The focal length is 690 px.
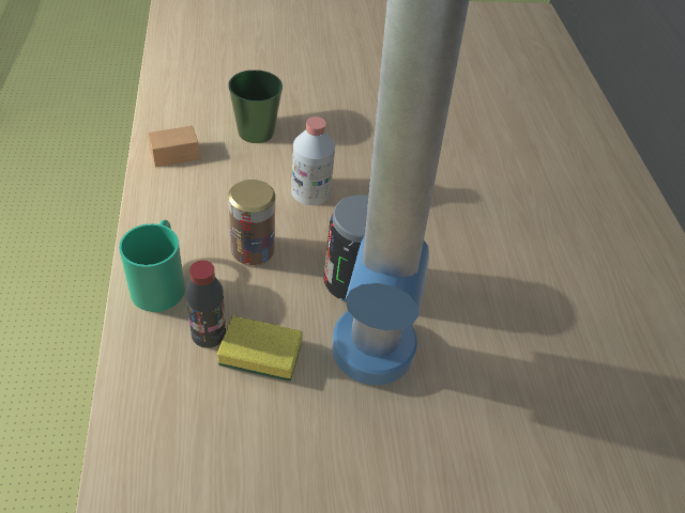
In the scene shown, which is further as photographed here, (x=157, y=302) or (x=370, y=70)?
(x=370, y=70)

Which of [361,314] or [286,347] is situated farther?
[286,347]

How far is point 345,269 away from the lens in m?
0.95

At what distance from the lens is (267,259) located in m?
1.03

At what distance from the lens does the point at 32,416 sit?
177.1 cm

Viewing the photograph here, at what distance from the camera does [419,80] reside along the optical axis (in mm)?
585

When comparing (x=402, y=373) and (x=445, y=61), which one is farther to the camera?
(x=402, y=373)

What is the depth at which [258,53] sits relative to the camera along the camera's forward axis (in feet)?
4.60

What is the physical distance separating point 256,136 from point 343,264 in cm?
37.6

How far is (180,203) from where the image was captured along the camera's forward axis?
1106mm

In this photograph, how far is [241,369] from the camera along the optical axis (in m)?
0.91

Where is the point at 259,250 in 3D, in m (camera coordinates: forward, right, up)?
(1.008, -0.122, 0.009)

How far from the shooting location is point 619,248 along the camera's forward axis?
44.39 inches

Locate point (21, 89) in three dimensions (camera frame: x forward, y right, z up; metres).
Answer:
(2.640, -1.234, 0.645)

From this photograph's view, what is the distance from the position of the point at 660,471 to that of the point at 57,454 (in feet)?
4.64

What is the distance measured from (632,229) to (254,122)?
0.67m

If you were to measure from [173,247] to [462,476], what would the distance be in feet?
1.60

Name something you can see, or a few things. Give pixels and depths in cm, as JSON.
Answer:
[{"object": "cup", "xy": [255, 113], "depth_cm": 115.8}, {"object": "sponge", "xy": [260, 348], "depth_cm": 90.4}, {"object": "bottle", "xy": [206, 305], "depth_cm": 86.0}]
